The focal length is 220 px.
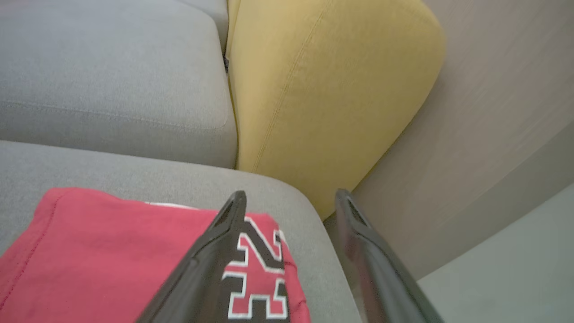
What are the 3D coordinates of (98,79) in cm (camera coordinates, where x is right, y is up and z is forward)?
(-35.6, 18.9, 40.3)

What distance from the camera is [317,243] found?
0.317m

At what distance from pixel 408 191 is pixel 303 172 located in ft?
0.729

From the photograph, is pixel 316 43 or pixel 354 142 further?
pixel 354 142

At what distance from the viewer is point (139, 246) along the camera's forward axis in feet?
0.507

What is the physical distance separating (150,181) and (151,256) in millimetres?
161

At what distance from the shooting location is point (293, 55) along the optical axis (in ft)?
1.134

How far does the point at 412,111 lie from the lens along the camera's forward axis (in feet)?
1.342

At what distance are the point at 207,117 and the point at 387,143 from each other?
386 mm

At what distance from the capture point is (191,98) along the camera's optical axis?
0.488m

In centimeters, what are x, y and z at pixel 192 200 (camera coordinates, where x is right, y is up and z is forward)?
(-12.2, -2.7, 28.1)

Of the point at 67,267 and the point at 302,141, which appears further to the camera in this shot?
the point at 302,141

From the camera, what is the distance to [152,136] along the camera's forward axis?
41.0 cm

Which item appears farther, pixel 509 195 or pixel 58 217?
pixel 509 195

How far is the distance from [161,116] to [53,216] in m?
0.307

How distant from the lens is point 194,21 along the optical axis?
0.923m

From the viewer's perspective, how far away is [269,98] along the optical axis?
40.4cm

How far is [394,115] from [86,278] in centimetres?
46.1

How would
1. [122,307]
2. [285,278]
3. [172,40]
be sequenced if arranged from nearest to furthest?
[122,307] < [285,278] < [172,40]

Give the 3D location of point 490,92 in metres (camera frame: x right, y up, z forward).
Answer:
(0.328, 0.141, 0.343)

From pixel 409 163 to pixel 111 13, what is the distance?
93.1cm

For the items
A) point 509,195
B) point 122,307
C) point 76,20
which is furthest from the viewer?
point 76,20

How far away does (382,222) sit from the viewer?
0.506m
